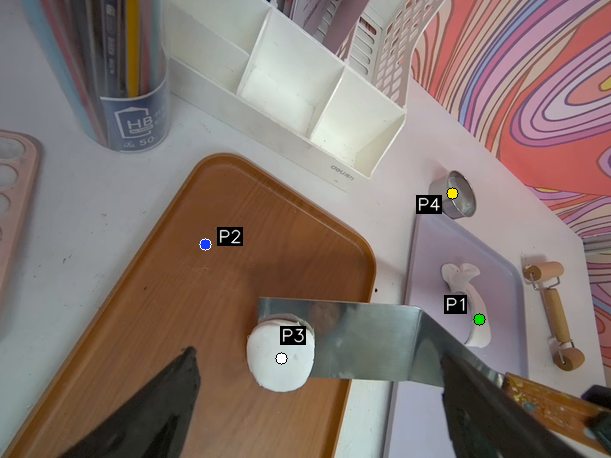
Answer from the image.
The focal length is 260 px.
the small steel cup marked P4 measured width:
0.066 meters
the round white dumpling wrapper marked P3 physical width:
0.055 meters
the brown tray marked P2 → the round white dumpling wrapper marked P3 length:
0.113 meters
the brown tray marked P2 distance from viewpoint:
0.233 meters
